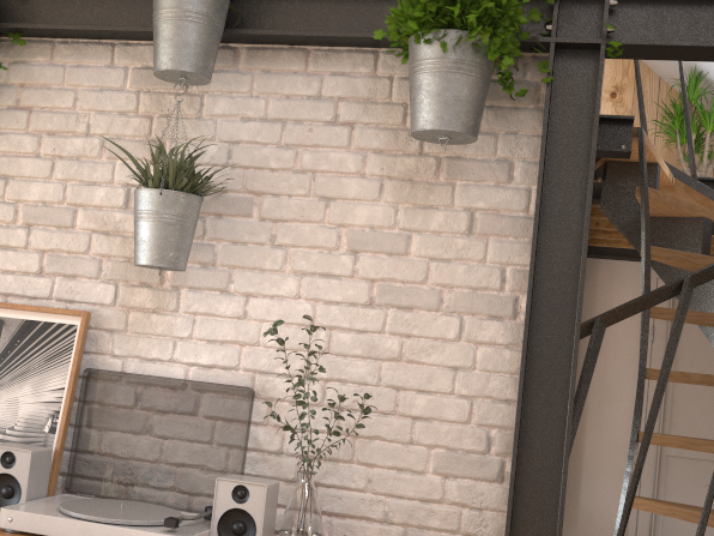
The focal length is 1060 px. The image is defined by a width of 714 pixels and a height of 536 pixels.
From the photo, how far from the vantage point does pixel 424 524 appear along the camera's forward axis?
2.81 m

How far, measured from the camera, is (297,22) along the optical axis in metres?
2.98

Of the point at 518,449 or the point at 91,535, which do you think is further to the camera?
the point at 518,449

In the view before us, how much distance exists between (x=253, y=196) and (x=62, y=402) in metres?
0.79

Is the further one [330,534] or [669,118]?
[669,118]

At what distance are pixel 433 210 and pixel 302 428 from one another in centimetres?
68

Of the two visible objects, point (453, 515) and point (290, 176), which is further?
point (290, 176)

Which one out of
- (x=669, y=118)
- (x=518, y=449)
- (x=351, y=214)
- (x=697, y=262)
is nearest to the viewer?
(x=518, y=449)

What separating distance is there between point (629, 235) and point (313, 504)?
234 cm

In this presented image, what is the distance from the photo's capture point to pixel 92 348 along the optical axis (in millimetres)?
3044

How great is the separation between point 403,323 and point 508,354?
0.95 ft

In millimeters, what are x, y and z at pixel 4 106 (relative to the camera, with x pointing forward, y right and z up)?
(3183, -1075, 493)

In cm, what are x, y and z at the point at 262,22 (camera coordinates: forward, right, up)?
(300, -27, 70)

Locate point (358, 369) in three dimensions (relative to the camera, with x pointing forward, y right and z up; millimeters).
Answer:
(2883, 4, -276)

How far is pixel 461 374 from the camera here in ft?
9.28

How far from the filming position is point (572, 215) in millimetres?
2776

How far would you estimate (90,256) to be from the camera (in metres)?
3.08

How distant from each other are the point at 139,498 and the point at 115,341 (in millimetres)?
453

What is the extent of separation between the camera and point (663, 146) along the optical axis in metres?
7.40

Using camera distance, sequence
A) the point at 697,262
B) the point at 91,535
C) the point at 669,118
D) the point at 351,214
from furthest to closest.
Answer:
1. the point at 669,118
2. the point at 697,262
3. the point at 351,214
4. the point at 91,535

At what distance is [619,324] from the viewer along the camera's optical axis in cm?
737

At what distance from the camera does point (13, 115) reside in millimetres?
3174

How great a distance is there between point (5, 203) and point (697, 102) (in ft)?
15.7
